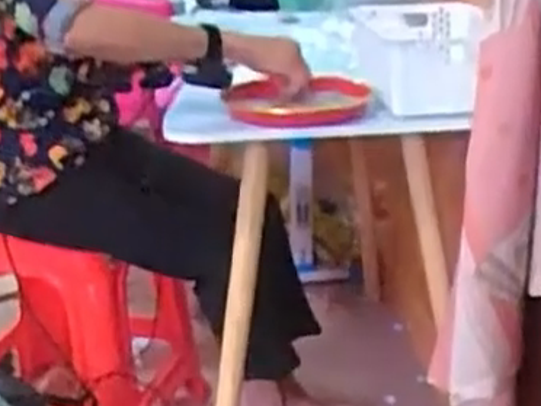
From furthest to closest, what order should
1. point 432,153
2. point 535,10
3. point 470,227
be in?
1. point 432,153
2. point 470,227
3. point 535,10

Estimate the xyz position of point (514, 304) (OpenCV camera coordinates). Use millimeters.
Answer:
(330, 138, 1303)

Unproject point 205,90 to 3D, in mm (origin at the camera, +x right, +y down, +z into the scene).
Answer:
(-95, -165, 1448)

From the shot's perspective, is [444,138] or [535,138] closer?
[535,138]

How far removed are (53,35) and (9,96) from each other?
0.225m

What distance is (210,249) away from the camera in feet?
5.426

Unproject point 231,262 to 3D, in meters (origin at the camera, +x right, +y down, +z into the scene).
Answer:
(-0.063, 0.097, 1.593)

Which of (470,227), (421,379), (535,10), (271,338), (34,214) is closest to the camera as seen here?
(535,10)

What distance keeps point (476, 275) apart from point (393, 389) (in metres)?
0.893

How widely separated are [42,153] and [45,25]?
0.307 m

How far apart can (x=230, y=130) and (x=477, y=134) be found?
349 mm

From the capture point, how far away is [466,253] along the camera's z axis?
1281mm

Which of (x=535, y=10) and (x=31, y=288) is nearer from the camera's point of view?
(x=535, y=10)

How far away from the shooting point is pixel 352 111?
4.650 feet

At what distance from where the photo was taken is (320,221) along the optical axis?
2626 mm

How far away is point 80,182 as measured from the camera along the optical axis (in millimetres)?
1612

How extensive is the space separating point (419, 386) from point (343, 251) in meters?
0.591

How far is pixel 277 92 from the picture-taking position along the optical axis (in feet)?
4.849

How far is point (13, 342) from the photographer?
84.78 inches

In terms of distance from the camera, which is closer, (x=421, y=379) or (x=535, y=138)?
(x=535, y=138)

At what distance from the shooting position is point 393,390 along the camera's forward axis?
6.948 feet

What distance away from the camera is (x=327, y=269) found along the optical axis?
8.737 feet

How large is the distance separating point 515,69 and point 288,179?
1332 mm
